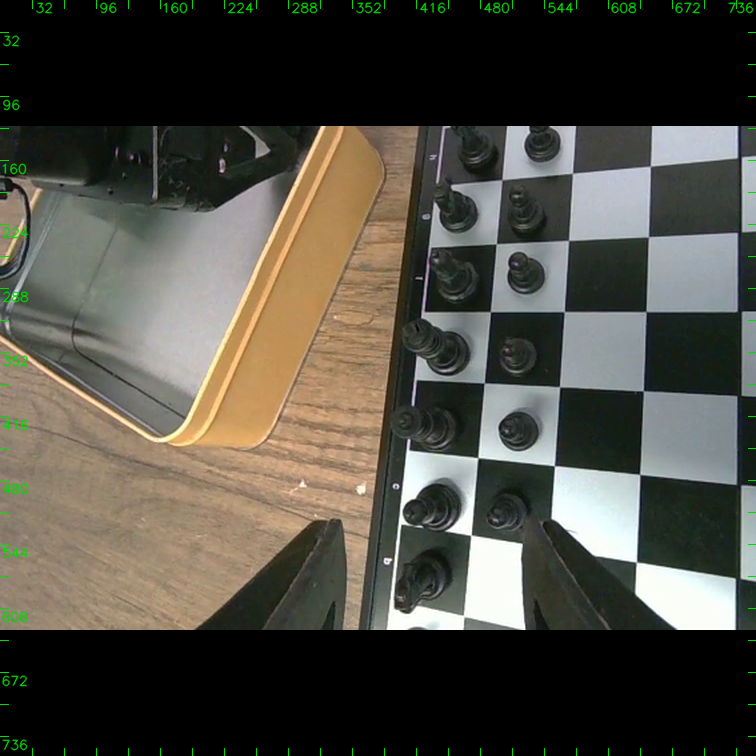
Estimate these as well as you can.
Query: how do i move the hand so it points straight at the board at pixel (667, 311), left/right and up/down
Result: right: 91 millimetres, up: 5 millimetres
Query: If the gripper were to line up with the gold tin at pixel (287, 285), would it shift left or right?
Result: left
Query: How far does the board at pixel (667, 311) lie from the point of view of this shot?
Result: 201 millimetres
